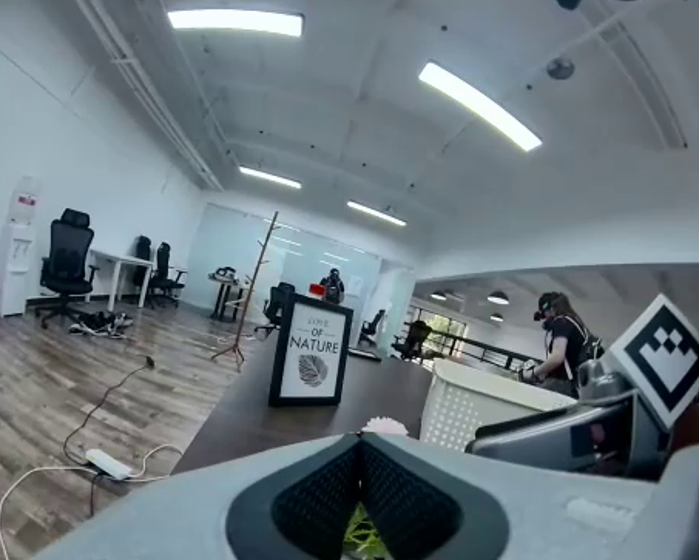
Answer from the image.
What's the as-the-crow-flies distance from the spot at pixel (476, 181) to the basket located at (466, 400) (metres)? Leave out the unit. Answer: 4.34
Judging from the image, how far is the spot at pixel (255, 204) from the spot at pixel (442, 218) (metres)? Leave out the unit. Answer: 4.19
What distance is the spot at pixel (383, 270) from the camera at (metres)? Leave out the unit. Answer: 5.51
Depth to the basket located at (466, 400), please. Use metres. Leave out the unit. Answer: 0.27
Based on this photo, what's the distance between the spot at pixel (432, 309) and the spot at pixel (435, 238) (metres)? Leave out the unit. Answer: 1.68
